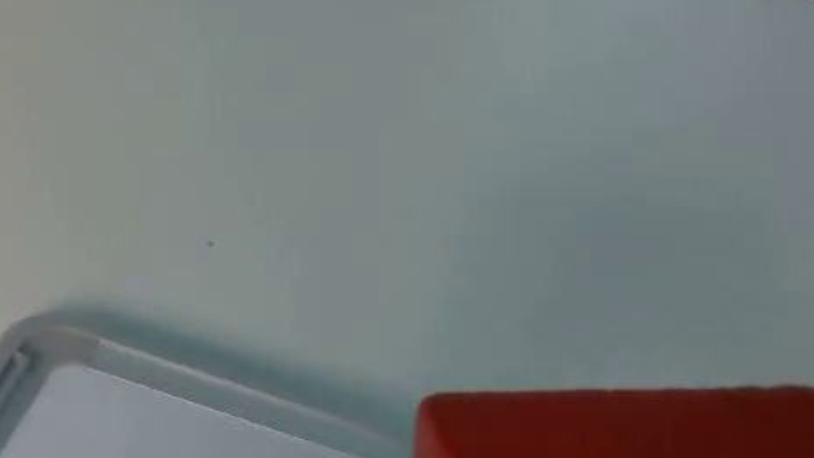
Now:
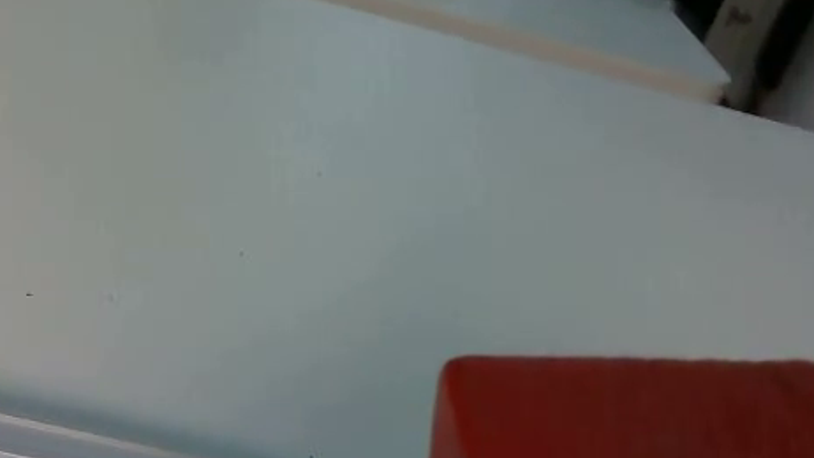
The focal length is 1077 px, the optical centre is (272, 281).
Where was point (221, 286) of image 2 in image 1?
[387, 241]
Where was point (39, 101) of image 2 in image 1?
[248, 39]
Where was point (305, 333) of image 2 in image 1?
[458, 294]
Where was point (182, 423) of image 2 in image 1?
[329, 377]
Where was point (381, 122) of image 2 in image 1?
[585, 58]
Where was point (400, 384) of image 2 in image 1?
[541, 353]
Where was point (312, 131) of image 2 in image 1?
[509, 70]
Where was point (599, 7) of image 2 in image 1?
out of view
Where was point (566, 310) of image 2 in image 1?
[735, 282]
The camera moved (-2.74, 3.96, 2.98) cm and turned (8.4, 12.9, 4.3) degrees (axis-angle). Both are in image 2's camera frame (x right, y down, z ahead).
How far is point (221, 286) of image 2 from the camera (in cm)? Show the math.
In image 1: (387, 241)
Lens distortion: small
Corrected for the turn = (387, 241) rotated by (-8.4, -12.9, -4.3) degrees = (146, 401)
Disparity in y = 401 - 286 = 115 px
Pixels from centre = 401 - 281 = 120 px
Depth = (focal length * move down - pixels from centre * move ahead) / disparity = (1077 * 3.96 - 120 * 2.98) / 115 = (4264.92 - 357.6) / 115 = 3907.32 / 115 = 34.0 cm
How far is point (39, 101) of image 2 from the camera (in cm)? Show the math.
In image 1: (248, 39)
Lens distortion: small
Corrected for the turn = (248, 39) rotated by (-8.4, -12.9, -4.3) degrees = (-10, 208)
Disparity in y = 208 - 101 = 107 px
Pixels from centre = 208 - 281 = -73 px
Depth = (focal length * move down - pixels from centre * move ahead) / disparity = (1077 * 3.96 - (-73) * 2.98) / 107 = (4264.92 - (-217.54)) / 107 = 4482.46 / 107 = 41.9 cm
